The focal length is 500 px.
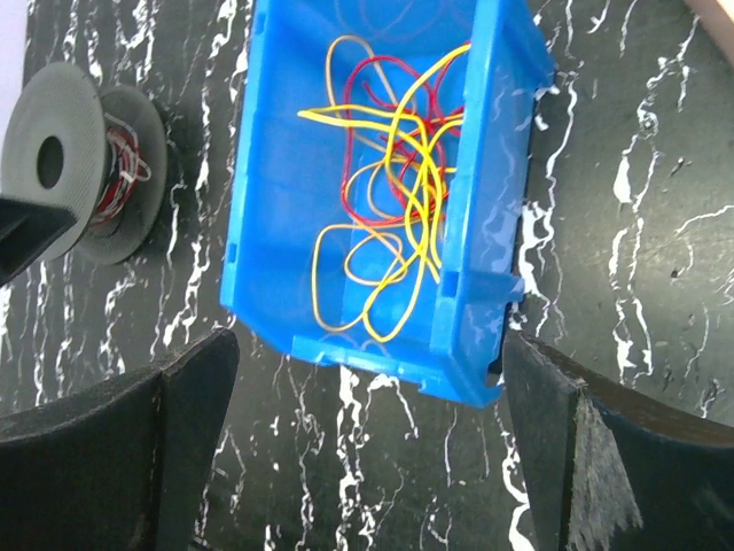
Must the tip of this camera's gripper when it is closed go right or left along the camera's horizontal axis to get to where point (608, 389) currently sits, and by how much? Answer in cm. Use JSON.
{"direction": "right", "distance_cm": 4.6}

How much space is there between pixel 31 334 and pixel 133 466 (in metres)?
0.69

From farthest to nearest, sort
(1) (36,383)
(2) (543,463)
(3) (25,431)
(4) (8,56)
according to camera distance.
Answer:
(4) (8,56)
(1) (36,383)
(2) (543,463)
(3) (25,431)

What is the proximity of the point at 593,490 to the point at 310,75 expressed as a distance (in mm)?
305

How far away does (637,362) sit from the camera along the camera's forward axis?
276 millimetres

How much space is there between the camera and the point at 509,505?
1.028 feet

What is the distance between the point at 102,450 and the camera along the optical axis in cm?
8.0

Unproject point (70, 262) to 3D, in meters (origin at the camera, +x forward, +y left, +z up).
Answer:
(0.610, 0.354, 0.016)

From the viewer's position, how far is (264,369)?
0.43 meters

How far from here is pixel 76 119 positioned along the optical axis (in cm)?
48.5

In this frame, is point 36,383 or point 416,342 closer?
point 416,342

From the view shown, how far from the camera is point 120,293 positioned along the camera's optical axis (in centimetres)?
55.0

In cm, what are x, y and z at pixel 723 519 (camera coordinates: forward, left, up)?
(5.4, -4.1, -2.8)

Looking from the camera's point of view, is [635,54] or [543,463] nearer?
[543,463]

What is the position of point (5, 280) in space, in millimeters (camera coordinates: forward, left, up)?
(333, 235, -3)

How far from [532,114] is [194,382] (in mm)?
278

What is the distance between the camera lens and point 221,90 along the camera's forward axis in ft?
1.56

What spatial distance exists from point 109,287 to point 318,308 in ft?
1.05

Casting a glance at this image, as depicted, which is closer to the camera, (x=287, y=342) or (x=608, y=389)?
(x=608, y=389)

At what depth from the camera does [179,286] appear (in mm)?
499

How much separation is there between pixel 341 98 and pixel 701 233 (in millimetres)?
244

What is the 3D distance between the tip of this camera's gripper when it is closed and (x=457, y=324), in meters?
0.08

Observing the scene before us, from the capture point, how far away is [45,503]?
0.219ft

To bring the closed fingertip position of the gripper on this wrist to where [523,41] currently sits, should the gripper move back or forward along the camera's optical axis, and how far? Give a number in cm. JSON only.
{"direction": "forward", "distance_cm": 10.1}

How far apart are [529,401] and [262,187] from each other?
9.00 inches

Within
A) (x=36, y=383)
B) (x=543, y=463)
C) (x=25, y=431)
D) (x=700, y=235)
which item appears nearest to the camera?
(x=25, y=431)

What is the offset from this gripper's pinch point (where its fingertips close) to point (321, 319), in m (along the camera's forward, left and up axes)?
(0.213, 0.032, -0.013)
